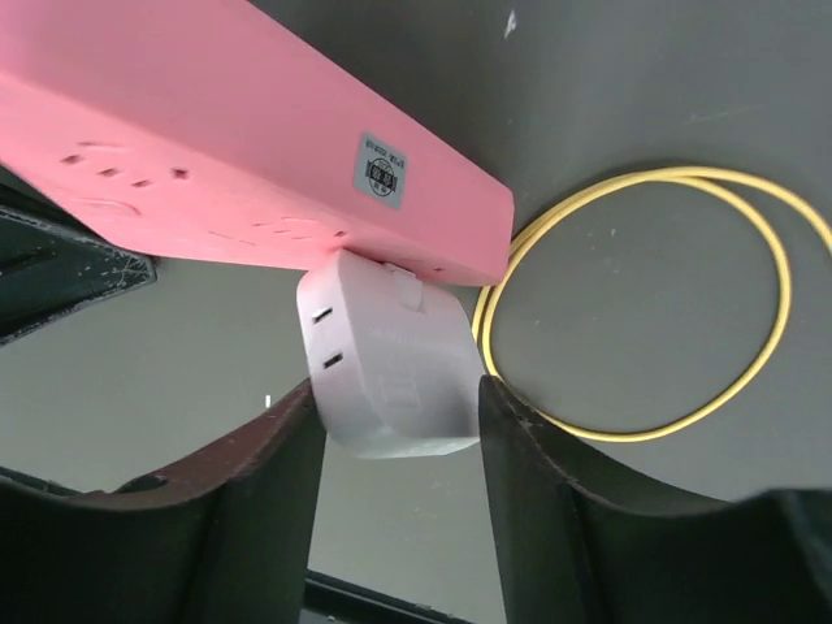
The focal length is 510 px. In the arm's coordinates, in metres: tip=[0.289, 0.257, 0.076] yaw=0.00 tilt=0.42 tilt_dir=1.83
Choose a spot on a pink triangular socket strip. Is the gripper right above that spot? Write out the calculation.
Pink triangular socket strip: pixel (183, 124)
Where the gripper would land: (403, 385)
Error right in the picture ≈ -0.032 m
Error up in the picture ≈ 0.075 m
Picture right, in the arm's axes = (cos(yaw), sin(yaw)) = (cos(0.00), sin(0.00)) = (1.000, 0.000)
Picture up, in the arm's axes = (-sin(yaw), cos(yaw)) = (0.000, 1.000)
Move = error right × picture right + error up × picture up = -0.032 × (1.000, 0.000) + 0.075 × (0.000, 1.000) = (-0.032, 0.075) m
Goal = tip + move = (0.289, 0.257) + (-0.032, 0.075) = (0.257, 0.332) m
Length of the move = √((-0.032)² + 0.075²) = 0.082 m
Lined up (within 0.02 m)? 0.082 ≥ 0.02, so no
